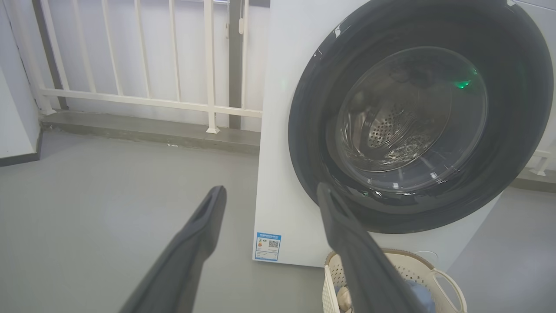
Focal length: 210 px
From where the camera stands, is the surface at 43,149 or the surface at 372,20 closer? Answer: surface at 372,20
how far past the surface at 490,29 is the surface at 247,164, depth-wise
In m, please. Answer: 0.895
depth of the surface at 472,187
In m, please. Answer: 0.454
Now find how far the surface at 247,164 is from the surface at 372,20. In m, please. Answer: 0.968
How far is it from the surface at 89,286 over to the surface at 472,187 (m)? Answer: 0.955
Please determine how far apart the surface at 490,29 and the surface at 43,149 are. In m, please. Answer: 1.792
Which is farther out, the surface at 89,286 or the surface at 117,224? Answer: surface at 117,224
